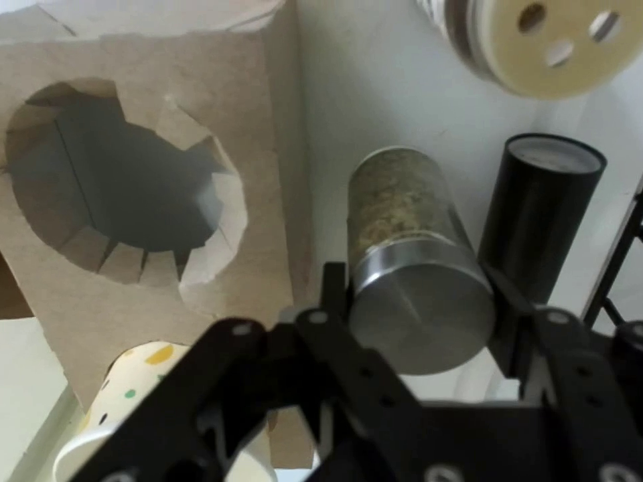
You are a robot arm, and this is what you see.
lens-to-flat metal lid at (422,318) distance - 5.8 in
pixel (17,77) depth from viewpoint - 5.7 in
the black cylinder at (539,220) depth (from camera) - 8.5 in
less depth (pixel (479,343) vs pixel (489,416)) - pixel (489,416)
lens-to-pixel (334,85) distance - 8.6 in
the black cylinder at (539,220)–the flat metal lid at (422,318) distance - 3.9 in
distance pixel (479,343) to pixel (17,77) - 6.3 in
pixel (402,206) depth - 6.7 in
